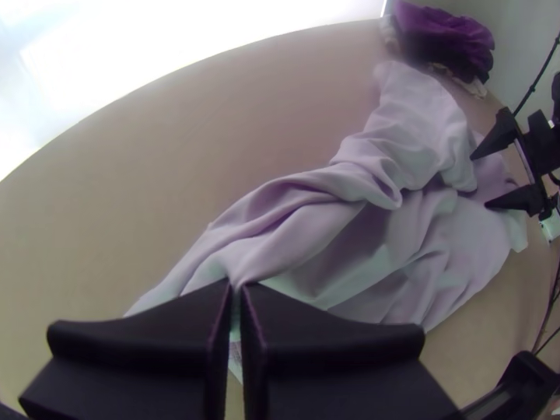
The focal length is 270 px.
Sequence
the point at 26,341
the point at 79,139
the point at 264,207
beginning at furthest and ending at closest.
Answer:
the point at 79,139 → the point at 26,341 → the point at 264,207

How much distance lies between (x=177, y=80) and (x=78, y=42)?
279mm

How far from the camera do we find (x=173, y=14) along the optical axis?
0.466 metres

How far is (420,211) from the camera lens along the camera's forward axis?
27.0 centimetres

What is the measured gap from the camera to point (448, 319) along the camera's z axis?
0.253 meters

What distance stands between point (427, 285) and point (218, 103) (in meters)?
0.362

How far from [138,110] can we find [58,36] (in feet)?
0.980

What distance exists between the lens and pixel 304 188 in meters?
0.157

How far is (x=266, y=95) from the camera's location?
15.20 inches

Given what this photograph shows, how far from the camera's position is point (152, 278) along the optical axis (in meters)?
0.247

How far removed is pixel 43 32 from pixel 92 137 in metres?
0.303

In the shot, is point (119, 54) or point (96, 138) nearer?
point (96, 138)

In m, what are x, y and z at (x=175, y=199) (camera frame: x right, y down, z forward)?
(-0.119, -0.012, 0.292)

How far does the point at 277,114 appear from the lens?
36.7 cm

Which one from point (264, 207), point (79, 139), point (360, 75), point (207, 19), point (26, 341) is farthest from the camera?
point (207, 19)

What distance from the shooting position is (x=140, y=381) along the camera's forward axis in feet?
0.111

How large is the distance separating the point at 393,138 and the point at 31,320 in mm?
486

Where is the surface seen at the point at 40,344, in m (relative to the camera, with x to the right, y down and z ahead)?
(-0.269, 0.161, 0.187)

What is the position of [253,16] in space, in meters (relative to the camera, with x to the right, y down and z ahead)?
(-0.049, -0.535, 0.601)

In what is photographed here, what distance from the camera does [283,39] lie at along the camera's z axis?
0.484 metres

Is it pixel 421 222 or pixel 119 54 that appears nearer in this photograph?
pixel 421 222

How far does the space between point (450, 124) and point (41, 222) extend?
563mm

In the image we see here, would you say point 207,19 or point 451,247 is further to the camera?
point 207,19
